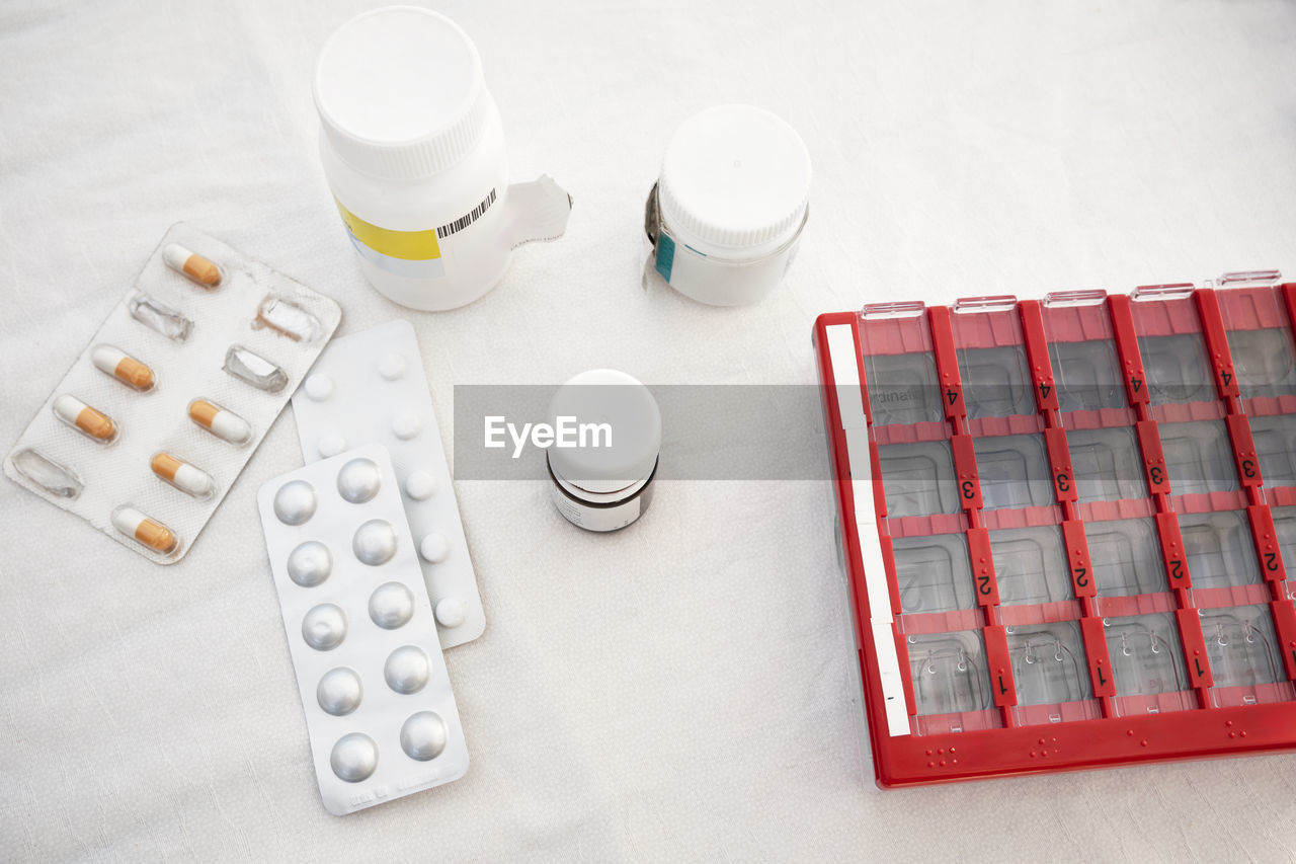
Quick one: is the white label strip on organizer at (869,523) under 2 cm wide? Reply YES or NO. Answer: YES.
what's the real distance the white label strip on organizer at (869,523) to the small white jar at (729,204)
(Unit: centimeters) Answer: It's about 9.1 cm.
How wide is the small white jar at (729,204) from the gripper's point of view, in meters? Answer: About 0.041 m across.
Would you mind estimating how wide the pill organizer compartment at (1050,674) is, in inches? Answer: Somewhere near 0.7 in.
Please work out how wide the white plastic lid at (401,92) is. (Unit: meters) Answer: Approximately 0.043 m.
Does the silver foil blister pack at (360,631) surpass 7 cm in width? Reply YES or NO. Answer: NO.
